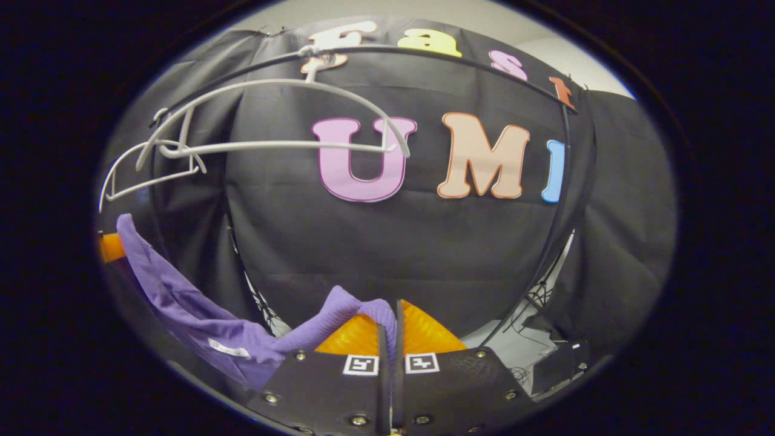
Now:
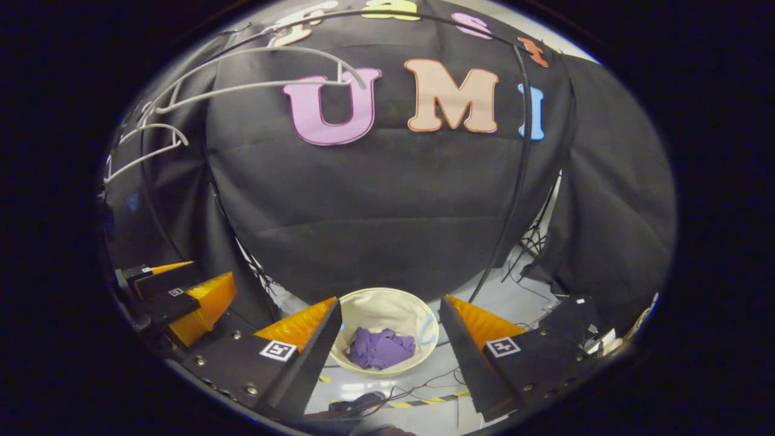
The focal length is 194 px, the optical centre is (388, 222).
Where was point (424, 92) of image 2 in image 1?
[458, 154]
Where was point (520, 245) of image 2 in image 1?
[526, 299]
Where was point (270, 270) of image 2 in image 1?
[275, 307]
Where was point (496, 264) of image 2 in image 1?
[500, 317]
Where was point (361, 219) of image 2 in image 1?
[376, 277]
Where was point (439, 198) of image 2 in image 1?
[457, 262]
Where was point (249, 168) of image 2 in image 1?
[268, 210]
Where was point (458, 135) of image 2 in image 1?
[483, 200]
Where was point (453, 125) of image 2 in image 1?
[480, 191]
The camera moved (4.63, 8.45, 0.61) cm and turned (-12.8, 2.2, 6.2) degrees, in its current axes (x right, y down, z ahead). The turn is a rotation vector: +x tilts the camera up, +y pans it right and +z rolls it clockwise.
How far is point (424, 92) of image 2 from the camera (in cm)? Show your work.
Match in image 1: (458, 154)
Lens distortion: too large to triangulate
Depth ~ 44.0 cm
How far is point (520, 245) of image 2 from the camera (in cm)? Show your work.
Match in image 1: (526, 299)
Lens distortion: too large to triangulate
Depth ~ 137.5 cm
